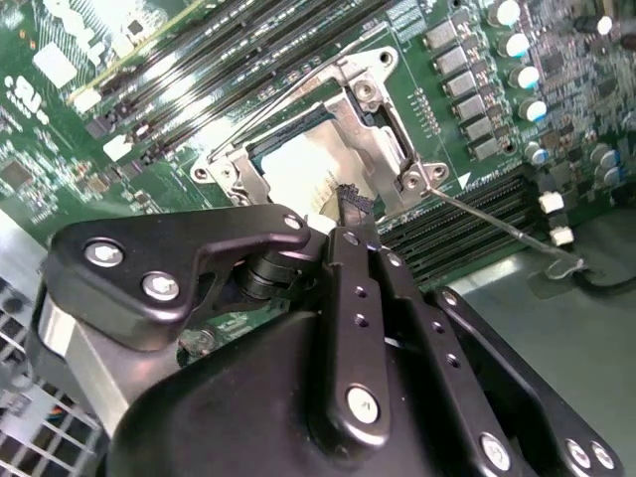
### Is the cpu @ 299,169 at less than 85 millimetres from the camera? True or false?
False

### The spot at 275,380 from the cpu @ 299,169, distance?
114 millimetres

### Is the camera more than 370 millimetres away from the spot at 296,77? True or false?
False

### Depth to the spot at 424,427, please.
75 millimetres

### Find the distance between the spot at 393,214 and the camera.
173 millimetres

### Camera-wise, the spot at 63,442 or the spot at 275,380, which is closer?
The spot at 275,380

